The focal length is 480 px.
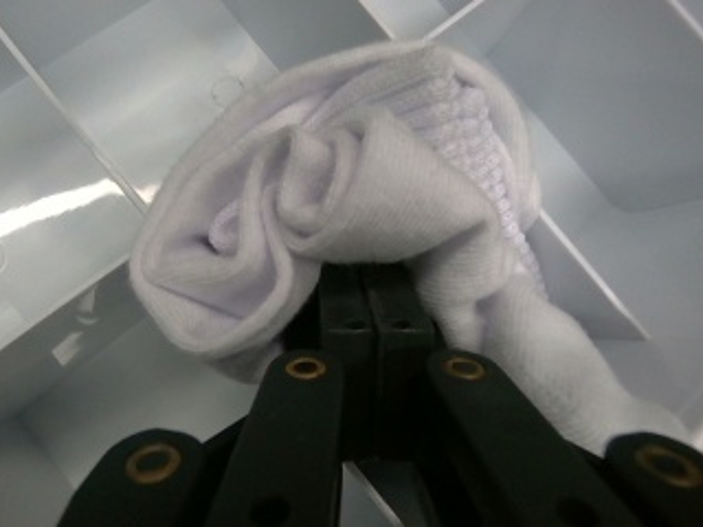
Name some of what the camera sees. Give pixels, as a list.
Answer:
- bunched white sock (339, 207)

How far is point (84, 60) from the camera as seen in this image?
22.3 cm

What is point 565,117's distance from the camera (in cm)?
26.4

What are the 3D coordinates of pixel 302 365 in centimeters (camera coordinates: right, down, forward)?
(-0.8, 1.6, 7.4)

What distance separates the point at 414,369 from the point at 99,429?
17.7 centimetres

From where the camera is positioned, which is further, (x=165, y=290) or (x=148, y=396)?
(x=148, y=396)

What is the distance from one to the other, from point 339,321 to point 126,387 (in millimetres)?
163

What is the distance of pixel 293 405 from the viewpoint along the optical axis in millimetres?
63

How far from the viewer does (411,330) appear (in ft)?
0.263

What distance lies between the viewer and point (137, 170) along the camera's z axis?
222 mm

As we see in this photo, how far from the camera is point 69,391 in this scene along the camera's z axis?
198 millimetres

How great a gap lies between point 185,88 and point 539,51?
0.595ft

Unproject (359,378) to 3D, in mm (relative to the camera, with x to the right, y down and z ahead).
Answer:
(1, 19, 81)

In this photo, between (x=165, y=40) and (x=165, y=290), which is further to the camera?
(x=165, y=40)

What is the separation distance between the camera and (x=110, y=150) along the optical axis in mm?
221

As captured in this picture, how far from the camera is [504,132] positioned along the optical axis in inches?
5.42

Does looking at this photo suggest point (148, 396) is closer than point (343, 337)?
No

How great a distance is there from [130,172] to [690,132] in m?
0.260
